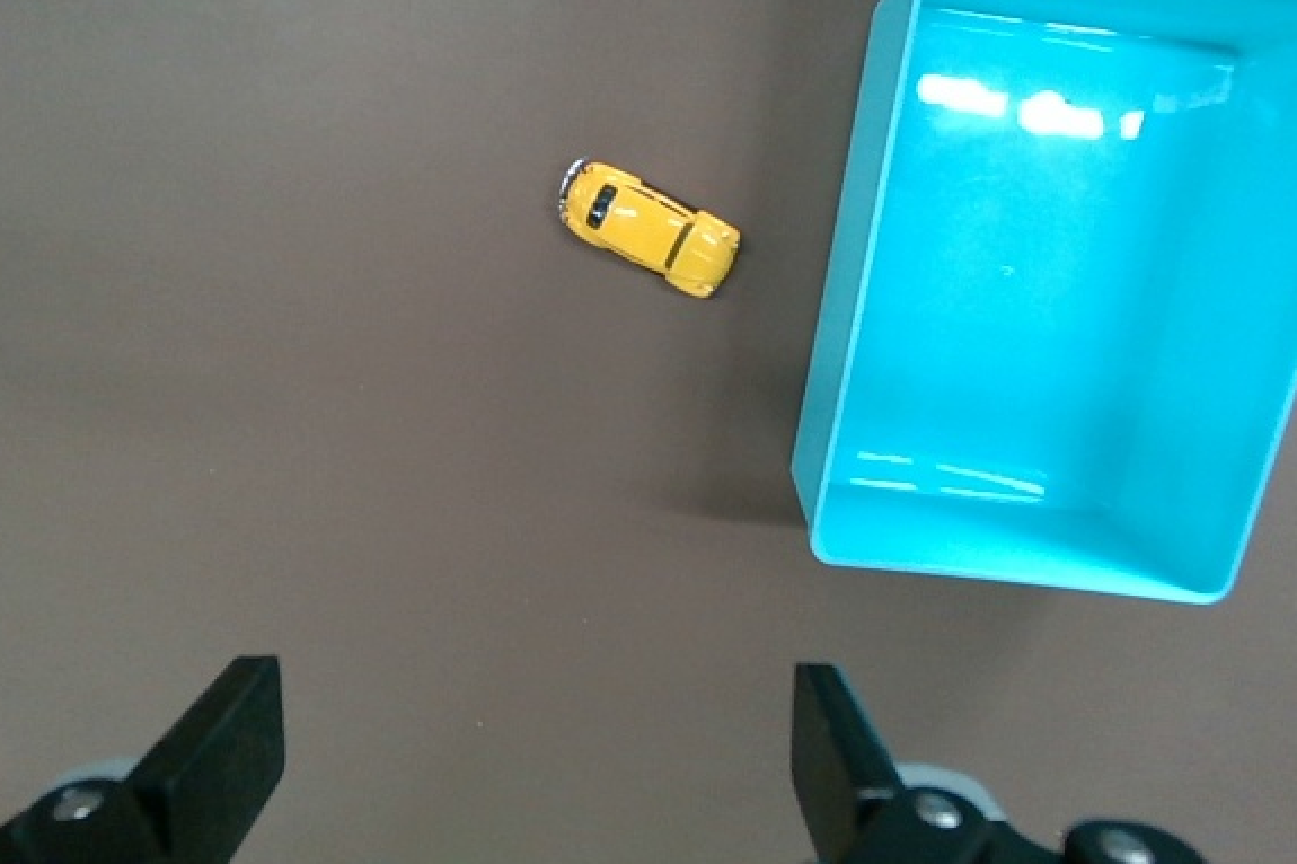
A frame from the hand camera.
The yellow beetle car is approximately 4.3cm in width.
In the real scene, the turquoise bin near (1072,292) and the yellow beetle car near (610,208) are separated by 29.6cm, point to point.
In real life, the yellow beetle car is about 11.1cm long.
